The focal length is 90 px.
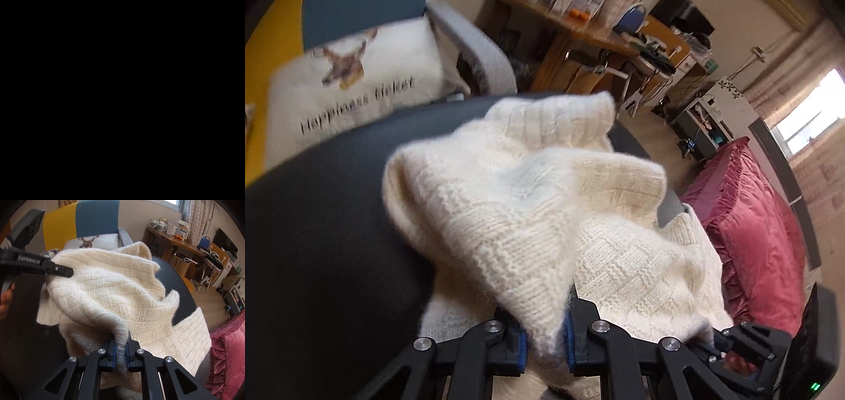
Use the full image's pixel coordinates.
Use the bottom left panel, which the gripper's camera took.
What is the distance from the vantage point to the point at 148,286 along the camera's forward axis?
7.67 inches

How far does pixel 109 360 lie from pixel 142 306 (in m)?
0.09

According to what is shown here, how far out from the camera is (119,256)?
187 mm

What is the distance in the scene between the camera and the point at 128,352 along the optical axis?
0.08 m

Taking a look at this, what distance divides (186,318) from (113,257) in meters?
0.23

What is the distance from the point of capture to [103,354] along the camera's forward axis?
0.07m

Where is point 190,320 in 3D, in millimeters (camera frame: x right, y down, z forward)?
(182, 35, 192)

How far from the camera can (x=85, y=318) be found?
111mm

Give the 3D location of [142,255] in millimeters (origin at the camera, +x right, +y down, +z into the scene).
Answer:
(61, -142, 230)

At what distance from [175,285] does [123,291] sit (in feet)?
0.69

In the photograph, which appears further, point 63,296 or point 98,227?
point 98,227

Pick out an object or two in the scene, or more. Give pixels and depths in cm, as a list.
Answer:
- cluttered wooden desk (176, 241): 53.0 cm

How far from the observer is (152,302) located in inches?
5.41

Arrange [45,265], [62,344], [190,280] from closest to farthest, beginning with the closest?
[45,265] → [62,344] → [190,280]

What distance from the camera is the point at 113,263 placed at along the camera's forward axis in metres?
0.19

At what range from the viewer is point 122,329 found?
0.10m

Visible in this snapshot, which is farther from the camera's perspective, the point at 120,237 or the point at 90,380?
the point at 120,237

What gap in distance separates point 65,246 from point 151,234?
95.1 cm
